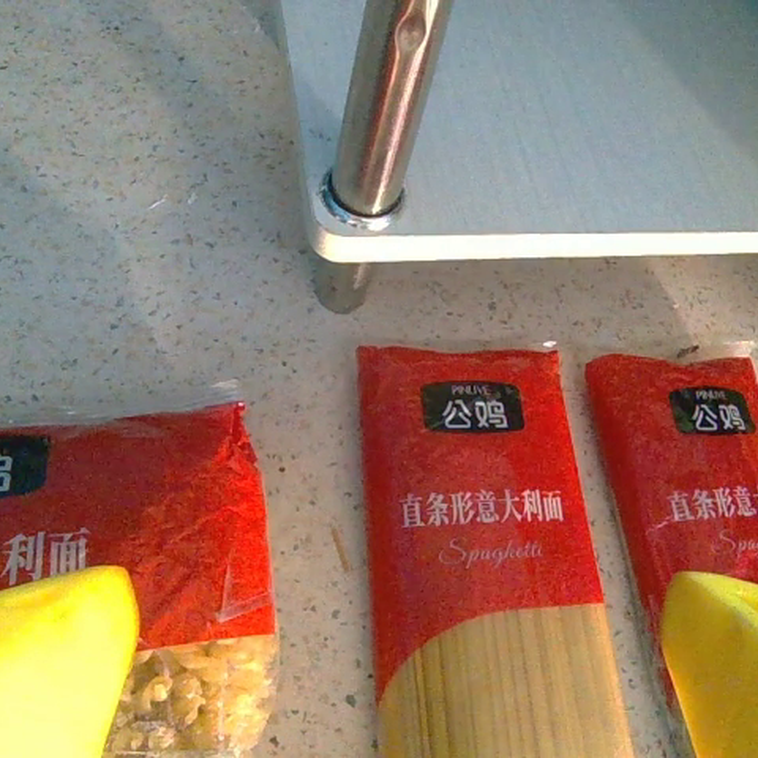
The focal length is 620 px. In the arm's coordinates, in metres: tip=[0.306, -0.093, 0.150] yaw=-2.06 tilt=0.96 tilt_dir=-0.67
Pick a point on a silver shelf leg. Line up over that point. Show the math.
Silver shelf leg: pixel (400, 30)
Spot straight below the gripper: (303, 648)
Offset right in the picture ≈ 0.000 m
Offset up in the picture ≈ 0.135 m
Picture right, in the arm's axes = (cos(yaw), sin(yaw)) = (cos(-2.06), sin(-2.06)) = (-0.470, -0.883)
Picture up, in the arm's axes = (-sin(yaw), cos(yaw)) = (0.883, -0.470)
Move = offset right * picture right + offset up * picture up = 0.000 * (-0.470, -0.883) + 0.135 * (0.883, -0.470) = (0.119, -0.063) m
Goal = tip + move = (0.306, -0.093) + (0.119, -0.063) = (0.425, -0.156) m
Distance to move = sqrt(0.119^2 + (-0.063)^2) = 0.135 m
Lined up before the move (within 0.02 m)? 0.135 >= 0.02, so no
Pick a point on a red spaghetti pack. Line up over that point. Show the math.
Red spaghetti pack: pixel (706, 496)
Spot straight below the gripper: (303, 648)
Offset right in the picture ≈ 0.151 m
Offset up in the picture ≈ 0.055 m
Picture right, in the arm's axes = (cos(yaw), sin(yaw)) = (cos(-2.06), sin(-2.06)) = (-0.470, -0.883)
Picture up, in the arm's axes = (-sin(yaw), cos(yaw)) = (0.883, -0.470)
Move = offset right * picture right + offset up * picture up = 0.151 * (-0.470, -0.883) + 0.055 * (0.883, -0.470) = (-0.022, -0.159) m
Goal = tip + move = (0.306, -0.093) + (-0.022, -0.159) = (0.284, -0.252) m
Distance to move = sqrt((-0.022)^2 + (-0.159)^2) = 0.161 m
Lined up before the move (within 0.02 m)? 0.161 >= 0.02, so no
